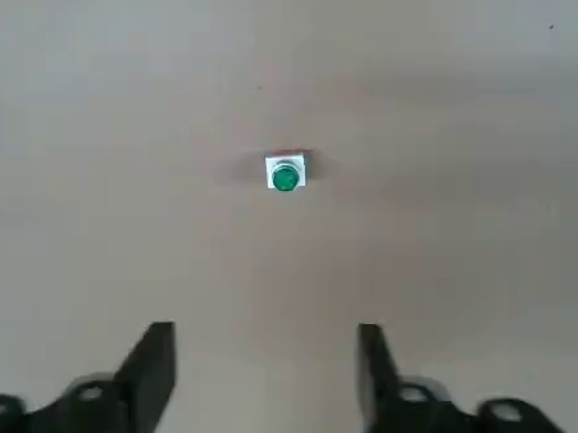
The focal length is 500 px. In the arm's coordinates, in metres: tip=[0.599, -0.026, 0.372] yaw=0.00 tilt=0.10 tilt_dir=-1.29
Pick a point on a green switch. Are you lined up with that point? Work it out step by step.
Green switch: at (283, 176)
Spot straight below the gripper: (282, 163)
Offset right in the image ≈ 0.002 m
Offset up in the image ≈ -0.011 m
Image right, in the arm's axes = (cos(yaw), sin(yaw)) = (cos(0.00), sin(0.00)) = (1.000, 0.000)
Image up, in the arm's axes = (-sin(yaw), cos(yaw)) = (0.000, 1.000)
Move = offset right × image right + offset up × image up = 0.002 × (1.000, 0.000) + (-0.011) × (0.000, 1.000) = (0.002, -0.011) m
New position = tip + move = (0.599, -0.026) + (0.002, -0.011) = (0.601, -0.037) m
Distance to move = √(0.002² + (-0.011)²) = 0.011 m
Lined up (within 0.02 m)? 0.011 < 0.02, so yes
